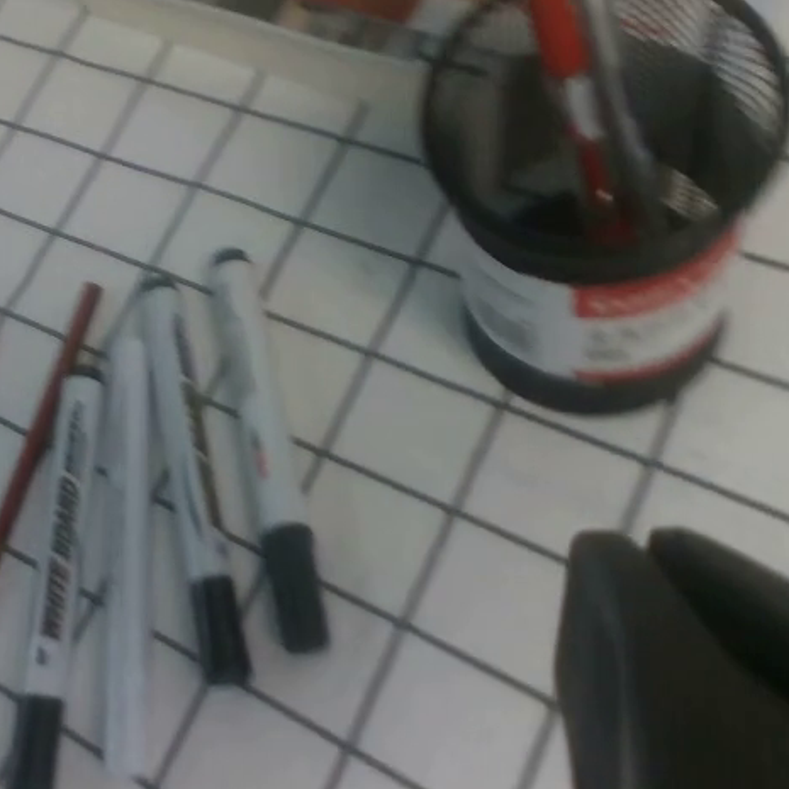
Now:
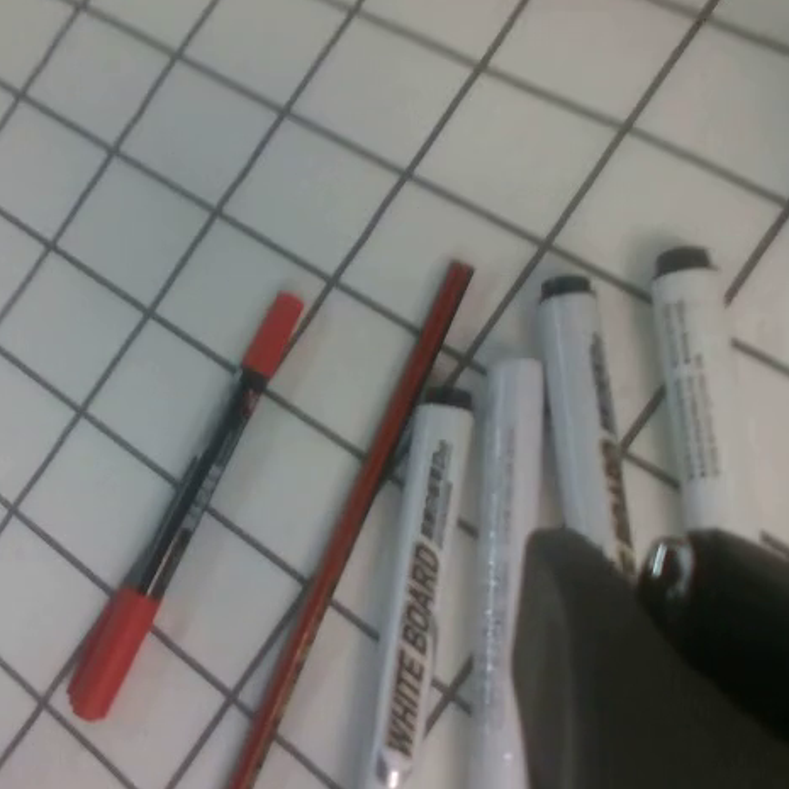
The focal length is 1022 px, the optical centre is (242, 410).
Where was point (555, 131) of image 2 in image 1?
[154, 191]
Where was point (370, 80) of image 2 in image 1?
[28, 171]
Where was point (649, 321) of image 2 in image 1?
[215, 308]
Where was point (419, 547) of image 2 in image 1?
[63, 480]
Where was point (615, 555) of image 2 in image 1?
[195, 463]
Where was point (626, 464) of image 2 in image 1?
[211, 408]
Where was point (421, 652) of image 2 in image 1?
[67, 559]
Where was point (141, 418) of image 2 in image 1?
out of view
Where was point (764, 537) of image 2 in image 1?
[304, 443]
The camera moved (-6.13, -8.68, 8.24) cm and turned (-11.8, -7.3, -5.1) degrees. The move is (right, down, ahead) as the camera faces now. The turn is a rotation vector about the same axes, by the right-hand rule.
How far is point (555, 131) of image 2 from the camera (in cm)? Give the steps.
Same point in image 1: (154, 191)
Lens distortion: small
Corrected for the turn = (154, 191) rotated by (11.8, 7.3, 5.1) degrees = (314, -44)
Disparity in x = 314 - 555 = -241 px
Pixels from centre = 314 - 242 = 72 px
Depth = (focal length × move right - pixels from centre × move ahead) / disparity = (1022 × (-6.13) - 72 × 8.24) / (-241) = (-6264.86 - 593.28) / (-241) = -6858.14 / (-241) = 28.5 cm
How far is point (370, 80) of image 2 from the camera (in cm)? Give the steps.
Same point in image 1: (28, 171)
Lens distortion: small
Corrected for the turn = (28, 171) rotated by (11.8, 7.3, 5.1) degrees = (183, -73)
Disparity in x = 183 - 370 = -187 px
Pixels from centre = 183 - 242 = -59 px
Depth = (focal length × move right - pixels from centre × move ahead) / disparity = (1022 × (-6.13) - (-59) × 8.24) / (-187) = (-6264.86 - (-486.16)) / (-187) = -5778.7 / (-187) = 30.9 cm
